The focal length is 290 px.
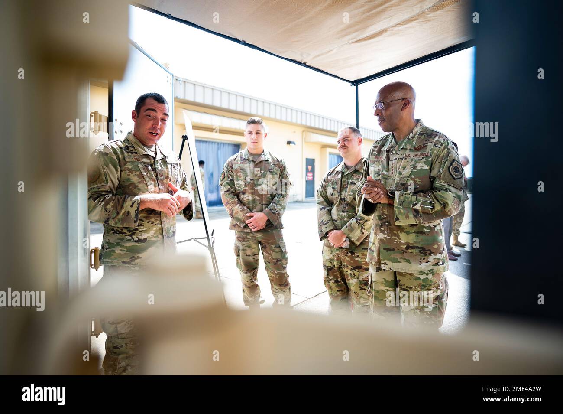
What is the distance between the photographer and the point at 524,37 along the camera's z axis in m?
1.61

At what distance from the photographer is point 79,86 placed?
1.67 metres

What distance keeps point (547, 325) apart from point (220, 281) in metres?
2.46

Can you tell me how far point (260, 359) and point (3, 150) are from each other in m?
1.95

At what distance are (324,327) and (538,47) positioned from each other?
94.5 inches

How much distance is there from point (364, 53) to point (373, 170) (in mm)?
1241

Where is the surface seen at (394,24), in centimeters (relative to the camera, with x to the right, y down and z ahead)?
(85, -137, 215)

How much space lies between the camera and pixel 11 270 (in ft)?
4.75

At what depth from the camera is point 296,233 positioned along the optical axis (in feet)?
24.1

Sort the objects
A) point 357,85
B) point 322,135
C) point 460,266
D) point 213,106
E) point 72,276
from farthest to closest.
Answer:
1. point 322,135
2. point 213,106
3. point 460,266
4. point 357,85
5. point 72,276

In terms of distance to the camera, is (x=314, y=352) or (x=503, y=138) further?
(x=314, y=352)

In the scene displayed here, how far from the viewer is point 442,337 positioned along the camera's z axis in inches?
89.0

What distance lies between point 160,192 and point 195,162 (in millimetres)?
689

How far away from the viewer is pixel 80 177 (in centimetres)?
168

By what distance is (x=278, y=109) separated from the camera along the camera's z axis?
13.4 metres

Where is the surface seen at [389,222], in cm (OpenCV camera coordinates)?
(72, 10, 190)

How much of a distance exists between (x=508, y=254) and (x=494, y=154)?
598 mm

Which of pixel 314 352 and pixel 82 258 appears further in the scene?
pixel 314 352

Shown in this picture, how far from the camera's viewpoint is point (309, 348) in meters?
2.20

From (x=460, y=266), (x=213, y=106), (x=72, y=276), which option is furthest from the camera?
(x=213, y=106)

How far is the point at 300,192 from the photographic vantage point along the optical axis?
1573cm

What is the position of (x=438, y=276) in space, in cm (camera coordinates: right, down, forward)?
(96, 42, 175)
